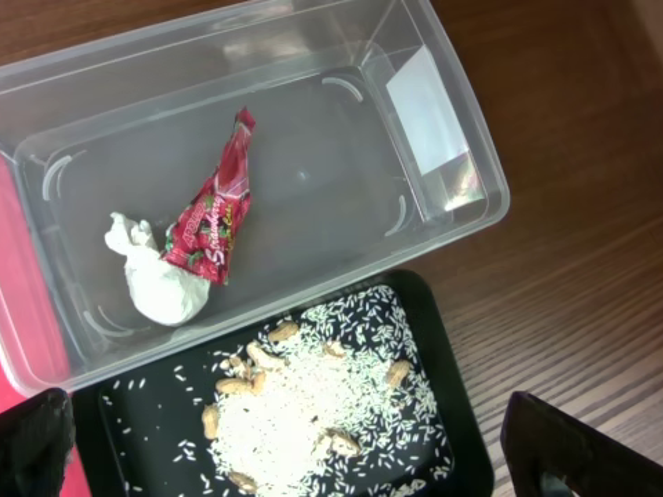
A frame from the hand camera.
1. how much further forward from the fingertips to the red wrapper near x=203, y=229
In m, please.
0.228 m
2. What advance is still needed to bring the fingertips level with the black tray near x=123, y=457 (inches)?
6.1 in
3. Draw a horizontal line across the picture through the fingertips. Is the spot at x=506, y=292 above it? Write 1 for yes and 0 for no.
1
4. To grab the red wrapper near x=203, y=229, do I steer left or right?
left
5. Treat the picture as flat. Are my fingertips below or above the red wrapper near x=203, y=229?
below
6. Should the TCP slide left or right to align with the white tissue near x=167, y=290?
left
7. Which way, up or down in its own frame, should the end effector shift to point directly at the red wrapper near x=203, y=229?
down
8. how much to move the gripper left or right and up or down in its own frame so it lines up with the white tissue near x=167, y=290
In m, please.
0.082 m to the left, then 0.082 m down
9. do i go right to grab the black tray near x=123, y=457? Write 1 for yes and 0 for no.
0
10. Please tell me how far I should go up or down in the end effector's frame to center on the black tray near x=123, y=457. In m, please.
0.199 m down
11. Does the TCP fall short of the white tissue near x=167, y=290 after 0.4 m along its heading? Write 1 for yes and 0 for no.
0
